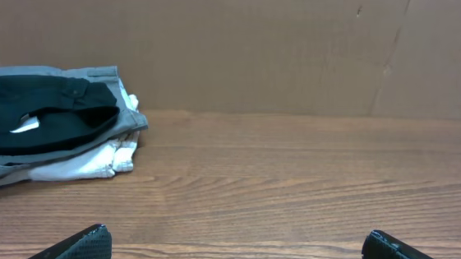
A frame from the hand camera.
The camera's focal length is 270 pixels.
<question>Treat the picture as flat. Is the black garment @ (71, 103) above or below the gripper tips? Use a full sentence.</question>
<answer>In the picture, the black garment @ (71, 103) is above the gripper tips.</answer>
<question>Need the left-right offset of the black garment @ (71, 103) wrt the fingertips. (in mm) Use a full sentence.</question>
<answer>Taken left-right from the claw, the black garment @ (71, 103) is located 238 mm to the left.</answer>
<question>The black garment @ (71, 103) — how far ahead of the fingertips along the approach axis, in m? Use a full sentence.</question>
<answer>Counting only the direction the gripper points, the black garment @ (71, 103) is ahead of the jaw tips by 0.290 m.</answer>
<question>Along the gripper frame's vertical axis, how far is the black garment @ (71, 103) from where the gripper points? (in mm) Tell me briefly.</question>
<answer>Shift 38 mm down.</answer>
